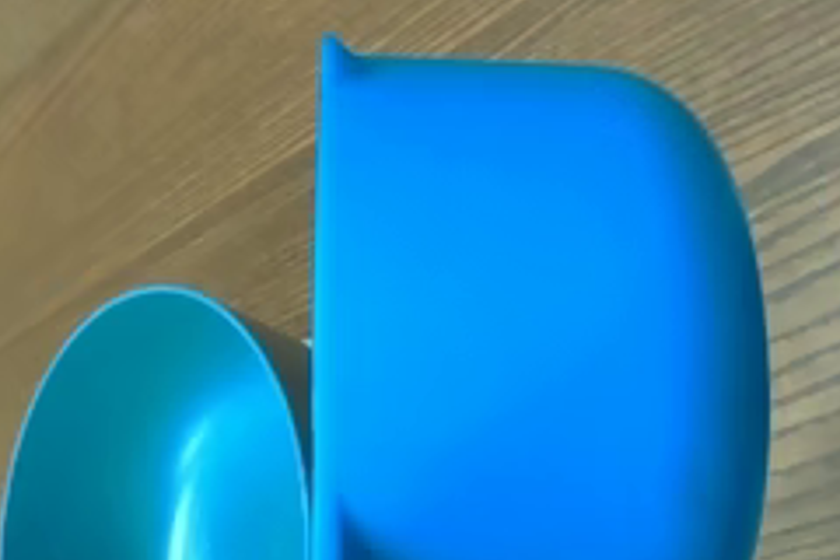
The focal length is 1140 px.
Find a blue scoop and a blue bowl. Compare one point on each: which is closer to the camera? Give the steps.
Blue scoop: at (537, 376), depth ≈ 9.8 cm
Blue bowl: at (155, 484), depth ≈ 43.0 cm
Comparison: 9.8 < 43.0
Closer to the camera: blue scoop
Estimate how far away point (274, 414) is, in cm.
40.4
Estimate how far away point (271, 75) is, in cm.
50.2
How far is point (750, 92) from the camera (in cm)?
33.7
